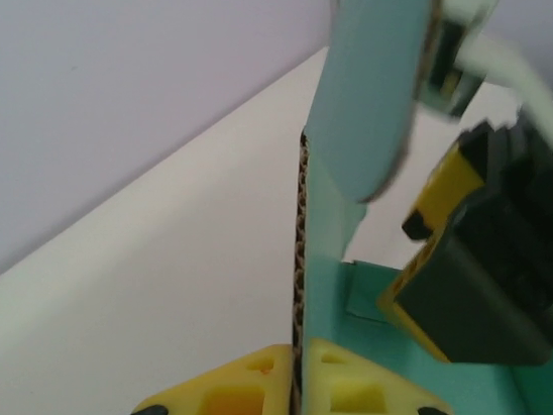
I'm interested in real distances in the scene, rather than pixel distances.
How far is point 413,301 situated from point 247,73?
580 mm

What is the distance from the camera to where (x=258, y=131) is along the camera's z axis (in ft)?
2.02

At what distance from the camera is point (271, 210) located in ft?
1.60

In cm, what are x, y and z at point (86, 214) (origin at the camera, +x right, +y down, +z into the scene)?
(-25.9, 1.0, 54.6)

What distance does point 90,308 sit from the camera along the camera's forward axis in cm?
42.6

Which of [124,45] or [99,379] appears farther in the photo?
[124,45]

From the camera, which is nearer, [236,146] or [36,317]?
[36,317]

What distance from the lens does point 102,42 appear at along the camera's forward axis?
18.62 inches

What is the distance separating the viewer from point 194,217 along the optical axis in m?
0.50

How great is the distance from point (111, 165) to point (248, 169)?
18.6 cm

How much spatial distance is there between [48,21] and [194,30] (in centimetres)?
19.0

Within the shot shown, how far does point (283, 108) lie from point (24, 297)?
44.4cm

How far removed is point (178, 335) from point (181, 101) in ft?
1.14

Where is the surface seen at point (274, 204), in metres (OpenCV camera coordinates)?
(-0.002, -0.004, 0.496)

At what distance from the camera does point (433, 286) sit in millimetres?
153

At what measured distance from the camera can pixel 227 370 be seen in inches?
3.00

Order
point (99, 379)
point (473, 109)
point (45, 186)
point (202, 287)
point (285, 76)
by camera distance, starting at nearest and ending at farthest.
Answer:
point (99, 379) < point (202, 287) < point (45, 186) < point (473, 109) < point (285, 76)

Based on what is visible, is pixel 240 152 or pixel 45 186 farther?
pixel 240 152

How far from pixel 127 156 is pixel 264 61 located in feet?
0.95

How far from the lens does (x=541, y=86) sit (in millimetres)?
142

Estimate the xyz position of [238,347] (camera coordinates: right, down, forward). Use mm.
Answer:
(-35, 131, 368)

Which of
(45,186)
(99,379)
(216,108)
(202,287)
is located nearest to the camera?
(99,379)

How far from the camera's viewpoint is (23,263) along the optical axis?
0.49m
